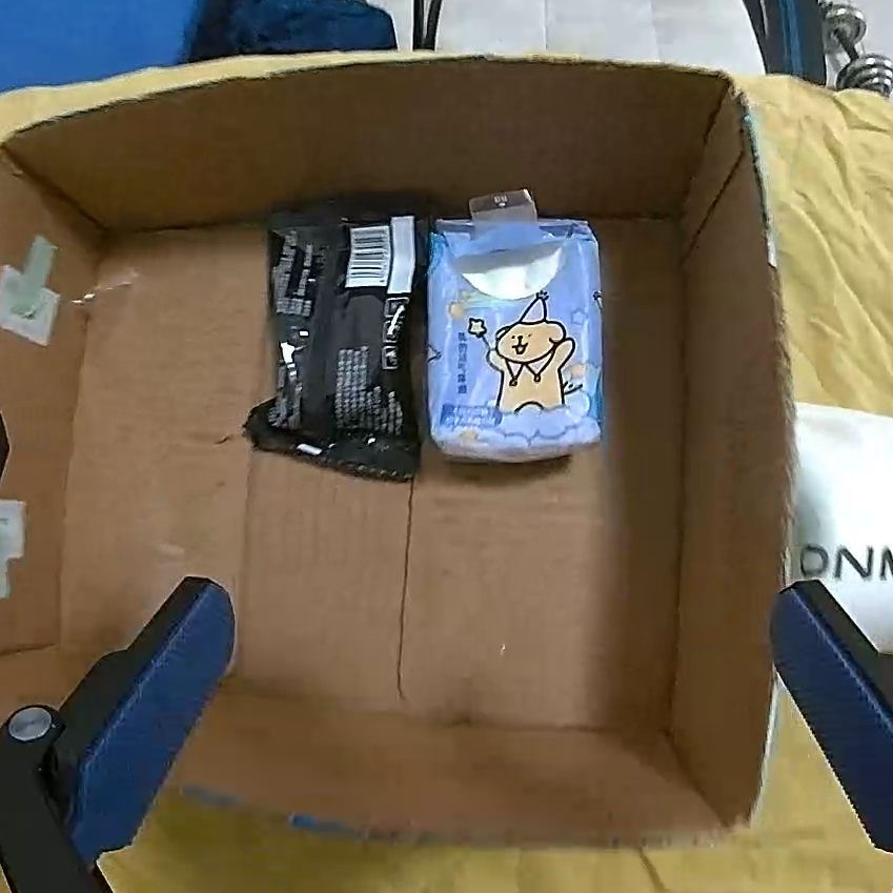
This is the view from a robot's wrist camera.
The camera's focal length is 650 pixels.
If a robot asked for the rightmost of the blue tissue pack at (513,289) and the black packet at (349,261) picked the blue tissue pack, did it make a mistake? no
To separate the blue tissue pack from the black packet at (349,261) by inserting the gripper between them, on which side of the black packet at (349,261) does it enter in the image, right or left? right
